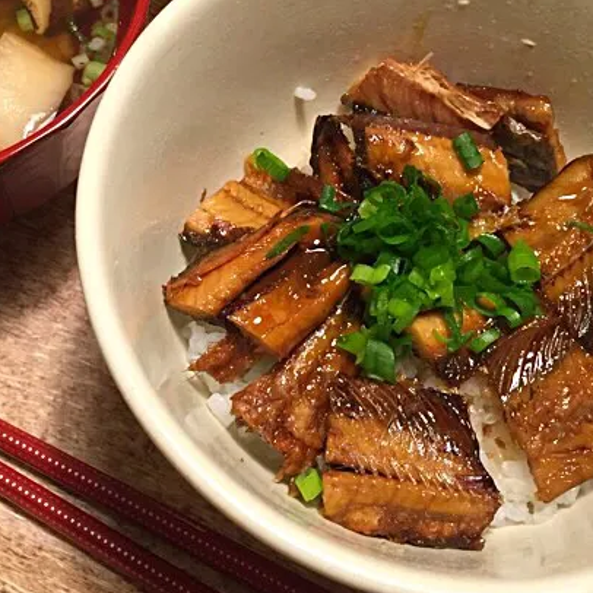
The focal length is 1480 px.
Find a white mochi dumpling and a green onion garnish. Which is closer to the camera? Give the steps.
White mochi dumpling: at (6, 100), depth ≈ 39.5 cm
Green onion garnish: at (428, 270), depth ≈ 35.9 cm
Depths: 35.9 < 39.5
Closer: green onion garnish
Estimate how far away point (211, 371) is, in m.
0.358
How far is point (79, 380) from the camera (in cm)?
38.9
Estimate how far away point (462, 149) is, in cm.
37.5
